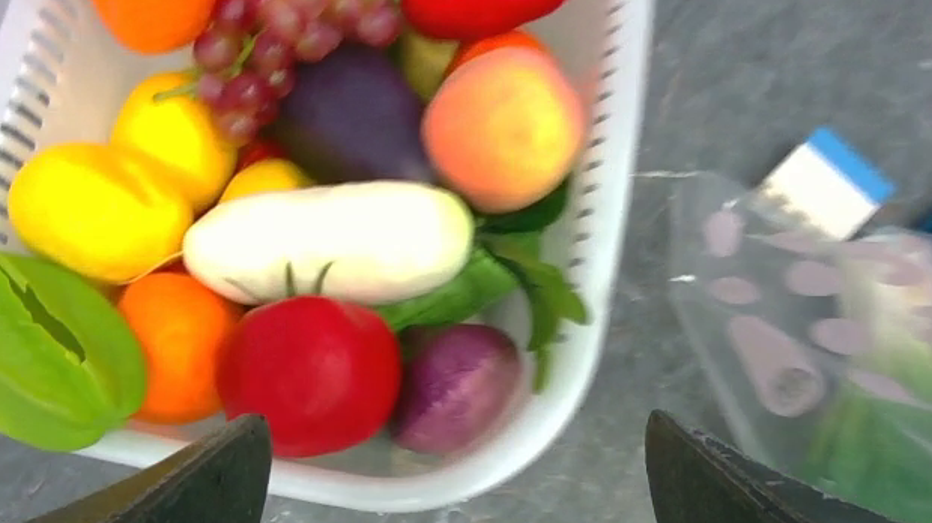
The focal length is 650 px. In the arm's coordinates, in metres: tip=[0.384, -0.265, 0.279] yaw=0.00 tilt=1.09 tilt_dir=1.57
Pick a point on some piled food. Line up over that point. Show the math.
Piled food: pixel (301, 217)
Going straight down, the gripper lands at: (454, 450)
Offset right in the image ≈ -0.067 m
Offset up in the image ≈ 0.101 m
Image right, in the arm's axes = (cos(yaw), sin(yaw)) = (cos(0.00), sin(0.00)) = (1.000, 0.000)
Image up, in the arm's axes = (-sin(yaw), cos(yaw)) = (0.000, 1.000)
Move = offset right × image right + offset up × image up = -0.067 × (1.000, 0.000) + 0.101 × (0.000, 1.000) = (-0.067, 0.101) m
Goal = tip + move = (0.384, -0.265) + (-0.067, 0.101) = (0.317, -0.164) m
Length of the move = √((-0.067)² + 0.101²) = 0.121 m
Lined up before the move (within 0.02 m)? 0.121 ≥ 0.02, so no
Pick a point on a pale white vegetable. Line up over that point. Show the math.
Pale white vegetable: pixel (381, 235)
Going straight down, the gripper lands at: (454, 450)
Offset right in the image ≈ -0.032 m
Offset up in the image ≈ 0.093 m
Image right, in the arm's axes = (cos(yaw), sin(yaw)) = (cos(0.00), sin(0.00)) = (1.000, 0.000)
Image up, in the arm's axes = (-sin(yaw), cos(yaw)) = (0.000, 1.000)
Move = offset right × image right + offset up × image up = -0.032 × (1.000, 0.000) + 0.093 × (0.000, 1.000) = (-0.032, 0.093) m
Goal = tip + move = (0.384, -0.265) + (-0.032, 0.093) = (0.352, -0.172) m
Length of the move = √((-0.032)² + 0.093²) = 0.098 m
Lined up before the move (within 0.02 m)? 0.098 ≥ 0.02, so no
